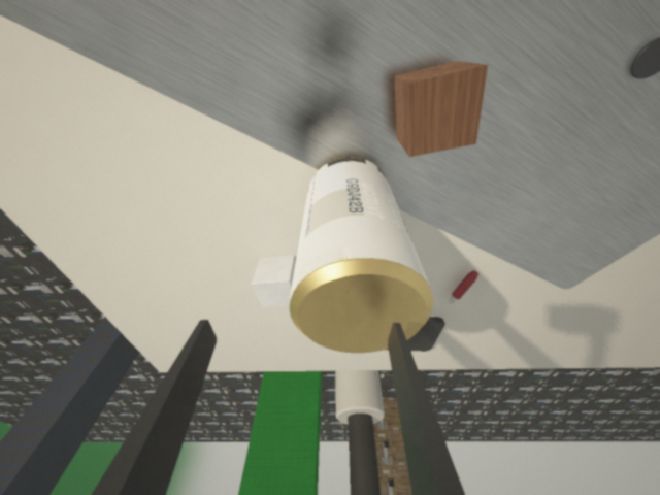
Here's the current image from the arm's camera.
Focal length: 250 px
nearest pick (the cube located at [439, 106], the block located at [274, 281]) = cube
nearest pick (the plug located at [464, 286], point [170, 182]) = point [170, 182]
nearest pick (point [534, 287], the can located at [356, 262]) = can located at [356, 262]
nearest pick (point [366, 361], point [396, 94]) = point [396, 94]
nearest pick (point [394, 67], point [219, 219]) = point [394, 67]
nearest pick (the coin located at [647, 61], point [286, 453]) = coin located at [647, 61]
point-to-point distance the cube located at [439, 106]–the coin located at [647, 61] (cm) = 14
